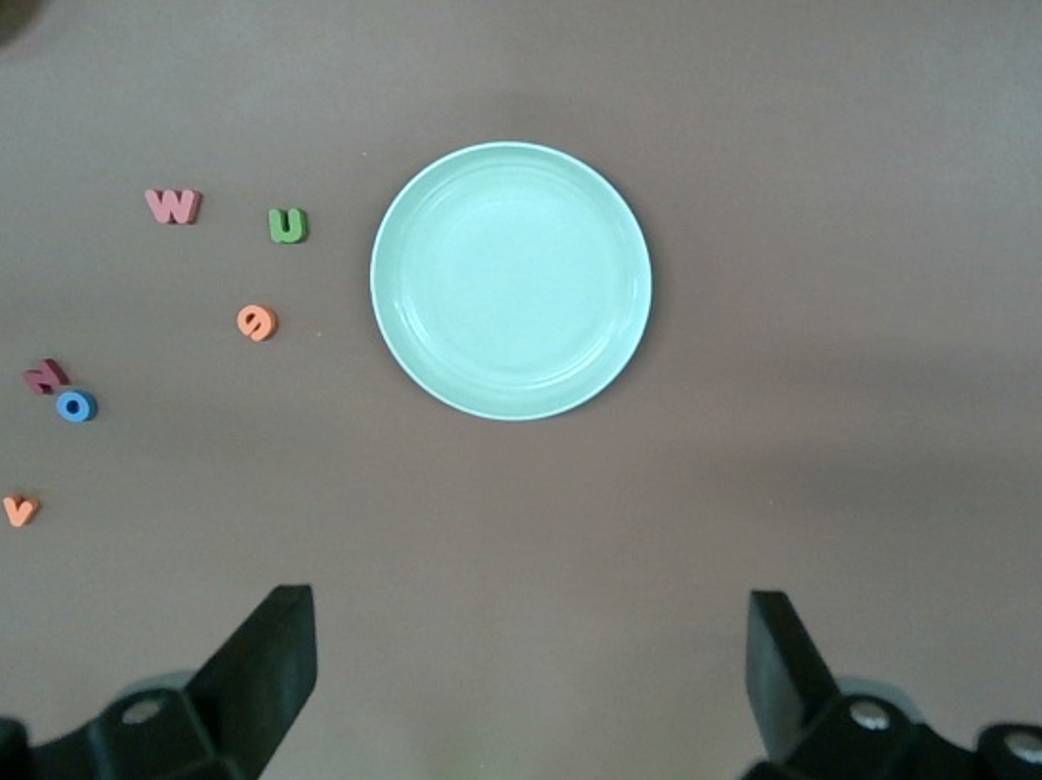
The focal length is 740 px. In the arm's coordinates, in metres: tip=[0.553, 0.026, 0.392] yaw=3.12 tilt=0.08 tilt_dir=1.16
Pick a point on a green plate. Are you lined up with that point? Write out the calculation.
Green plate: pixel (510, 283)
Where the gripper would land: (583, 318)
Gap right in the image ≈ -0.053 m
Gap up in the image ≈ 0.027 m
Image right, in the arm's axes = (cos(yaw), sin(yaw)) = (cos(3.12), sin(3.12)) = (-1.000, 0.022)
Image up, in the arm's axes = (-sin(yaw), cos(yaw)) = (-0.022, -1.000)
Move = gap right × image right + gap up × image up = -0.053 × (-1.000, 0.022) + 0.027 × (-0.022, -1.000) = (0.052, -0.028) m
New position = tip + move = (0.553, 0.026) + (0.052, -0.028) = (0.605, -0.002) m
Distance to move = √(0.052² + (-0.028)²) = 0.059 m
Lined up (within 0.02 m)? 0.059 ≥ 0.02, so no
